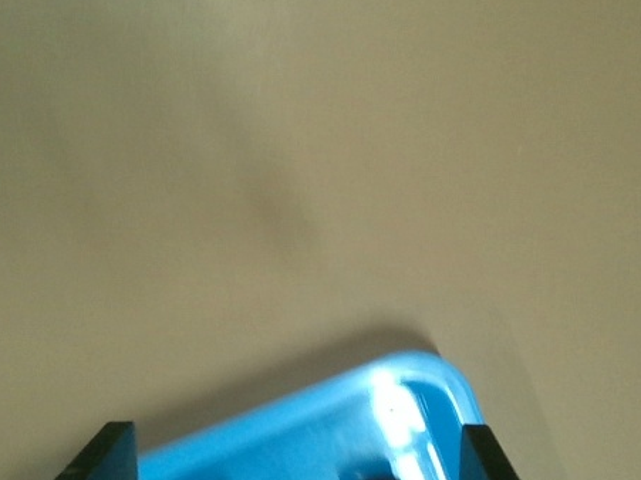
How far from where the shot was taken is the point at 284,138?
30.1cm

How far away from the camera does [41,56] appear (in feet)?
0.943

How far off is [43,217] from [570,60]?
306mm

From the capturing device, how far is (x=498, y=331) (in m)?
0.317

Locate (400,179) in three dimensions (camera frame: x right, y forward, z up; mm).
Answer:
(45, 308, 34)

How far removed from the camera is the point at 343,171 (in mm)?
305

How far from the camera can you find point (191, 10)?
0.294 metres

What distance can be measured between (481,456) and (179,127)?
0.230m

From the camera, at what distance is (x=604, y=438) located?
327 millimetres

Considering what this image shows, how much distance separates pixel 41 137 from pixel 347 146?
16.1 centimetres

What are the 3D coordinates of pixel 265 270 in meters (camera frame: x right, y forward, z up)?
(-0.030, 0.303, -0.017)

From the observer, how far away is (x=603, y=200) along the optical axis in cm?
32.1

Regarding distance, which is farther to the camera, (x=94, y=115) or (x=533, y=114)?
(x=533, y=114)

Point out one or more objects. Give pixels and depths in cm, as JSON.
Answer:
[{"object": "tray", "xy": [299, 459], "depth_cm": 30.7}]

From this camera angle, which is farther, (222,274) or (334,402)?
(222,274)

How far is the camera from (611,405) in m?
0.327

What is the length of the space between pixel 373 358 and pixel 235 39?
0.191 metres

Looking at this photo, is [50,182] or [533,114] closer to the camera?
[50,182]
